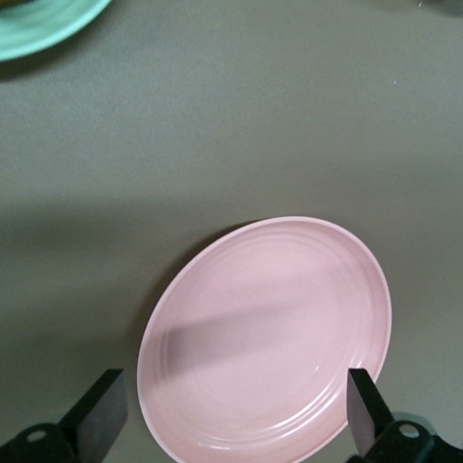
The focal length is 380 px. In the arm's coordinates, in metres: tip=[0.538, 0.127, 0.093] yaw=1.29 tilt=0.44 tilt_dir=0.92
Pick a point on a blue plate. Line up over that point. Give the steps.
Blue plate: at (17, 31)
Going straight down, the gripper lands at: (189, 300)
Error right in the image ≈ -0.075 m
Error up in the image ≈ 0.156 m
Image right, in the arm's axes = (cos(yaw), sin(yaw)) = (cos(1.29), sin(1.29)) = (0.277, 0.961)
Image up, in the arm's axes = (-sin(yaw), cos(yaw)) = (-0.961, 0.277)
Move = error right × image right + error up × image up = -0.075 × (0.277, 0.961) + 0.156 × (-0.961, 0.277) = (-0.171, -0.029) m
Goal = tip + move = (0.538, 0.127) + (-0.171, -0.029) = (0.367, 0.098) m
Length of the move = √((-0.171)² + (-0.029)²) = 0.173 m
Lined up already (within 0.02 m)? 0.173 ≥ 0.02, so no
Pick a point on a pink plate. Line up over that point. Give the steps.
Pink plate: at (257, 332)
Going straight down, the gripper lands at: (189, 300)
Error right in the image ≈ 0.050 m
Error up in the image ≈ -0.037 m
Image right, in the arm's axes = (cos(yaw), sin(yaw)) = (cos(1.29), sin(1.29)) = (0.277, 0.961)
Image up, in the arm's axes = (-sin(yaw), cos(yaw)) = (-0.961, 0.277)
Move = error right × image right + error up × image up = 0.050 × (0.277, 0.961) + (-0.037) × (-0.961, 0.277) = (0.049, 0.038) m
Goal = tip + move = (0.538, 0.127) + (0.049, 0.038) = (0.587, 0.165) m
Length of the move = √(0.049² + 0.038²) = 0.062 m
Lined up already (within 0.02 m)? 0.062 ≥ 0.02, so no
